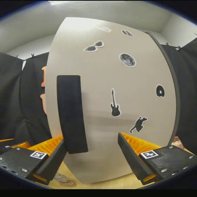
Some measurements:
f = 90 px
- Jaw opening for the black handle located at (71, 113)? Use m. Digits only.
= 0.03
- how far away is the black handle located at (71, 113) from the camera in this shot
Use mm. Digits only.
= 119
